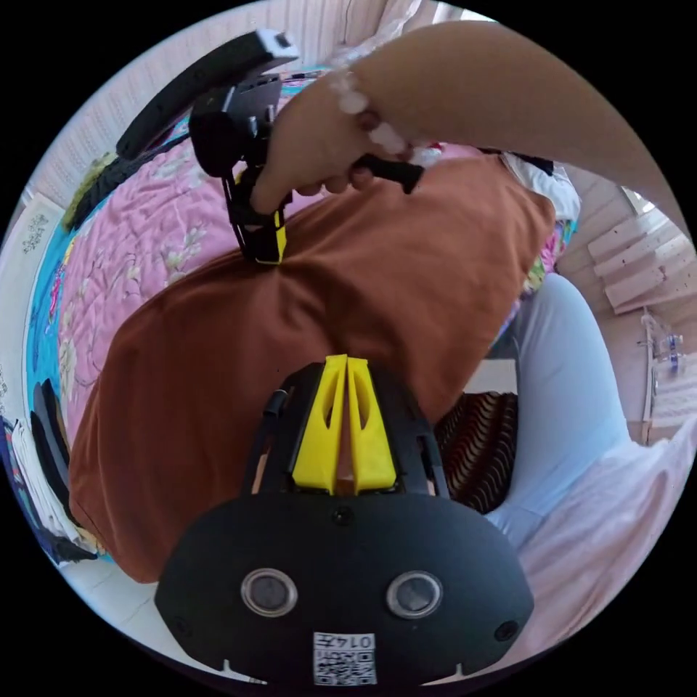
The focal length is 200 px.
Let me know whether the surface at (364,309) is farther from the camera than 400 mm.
No.
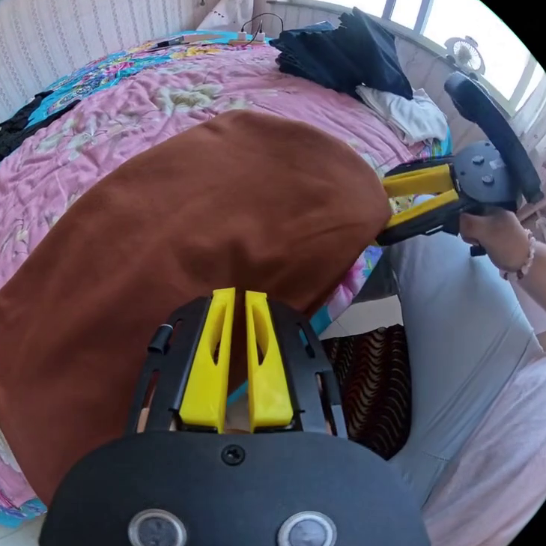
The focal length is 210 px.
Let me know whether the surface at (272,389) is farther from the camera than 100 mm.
No.
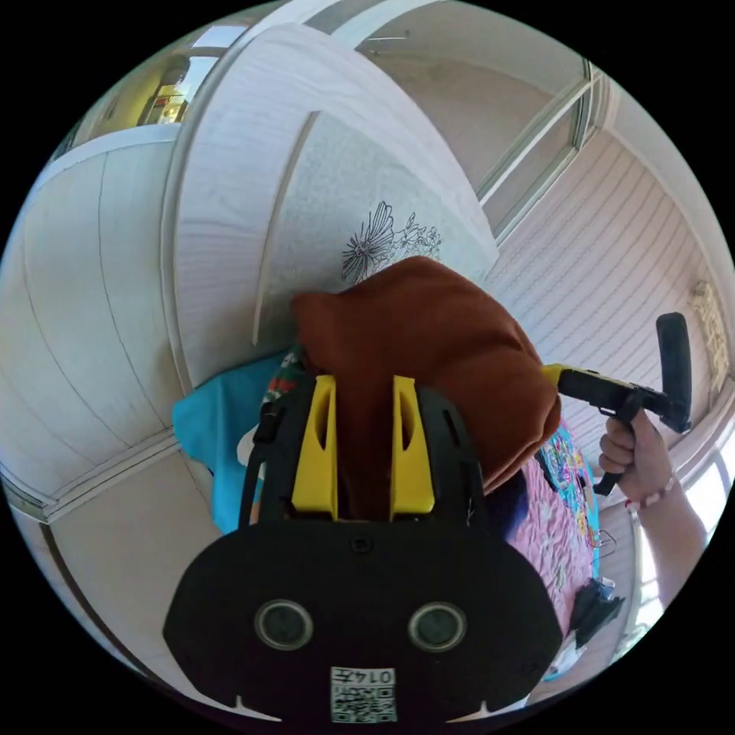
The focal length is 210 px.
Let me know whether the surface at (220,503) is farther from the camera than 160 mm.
Yes.
